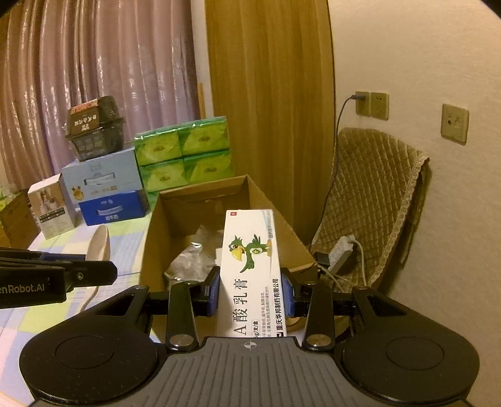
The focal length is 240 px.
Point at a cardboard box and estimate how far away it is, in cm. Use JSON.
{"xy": [100, 177], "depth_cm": 60.3}
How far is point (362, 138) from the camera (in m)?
0.71
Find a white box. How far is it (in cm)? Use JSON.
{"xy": [251, 310], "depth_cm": 11.5}
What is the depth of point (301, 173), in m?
0.99
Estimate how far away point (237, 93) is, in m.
0.77
